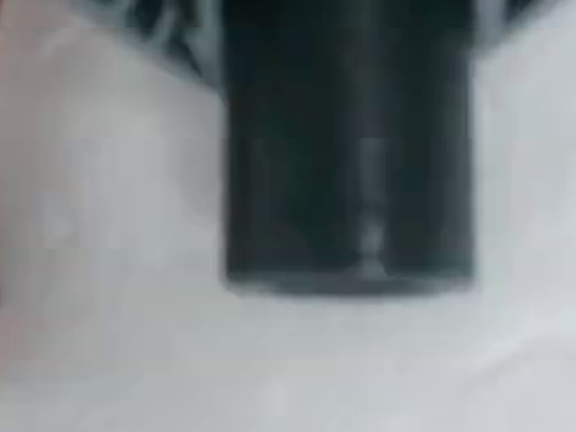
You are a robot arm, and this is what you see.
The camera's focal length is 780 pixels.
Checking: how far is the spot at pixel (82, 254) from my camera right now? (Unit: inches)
About 5.4 in.
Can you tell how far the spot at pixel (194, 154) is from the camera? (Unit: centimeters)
About 14.1 cm.
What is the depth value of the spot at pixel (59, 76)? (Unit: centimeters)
About 13.5 cm.
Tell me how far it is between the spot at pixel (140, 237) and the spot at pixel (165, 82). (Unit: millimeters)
About 28 mm.
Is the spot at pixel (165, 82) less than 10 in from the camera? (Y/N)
Y.
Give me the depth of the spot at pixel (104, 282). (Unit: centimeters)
About 13.9 cm.
